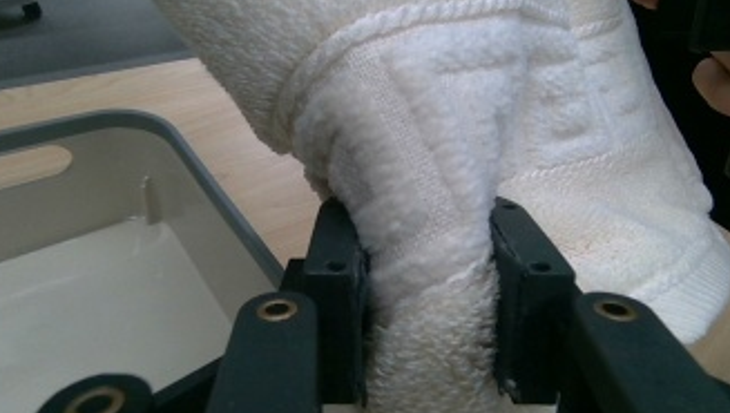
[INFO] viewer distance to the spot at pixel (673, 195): 15.4 cm
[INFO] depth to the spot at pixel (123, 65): 150.5 cm
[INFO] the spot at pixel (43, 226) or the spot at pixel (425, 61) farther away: the spot at pixel (43, 226)
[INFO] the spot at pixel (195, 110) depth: 46.1 cm
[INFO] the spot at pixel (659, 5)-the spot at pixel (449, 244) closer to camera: the spot at pixel (449, 244)
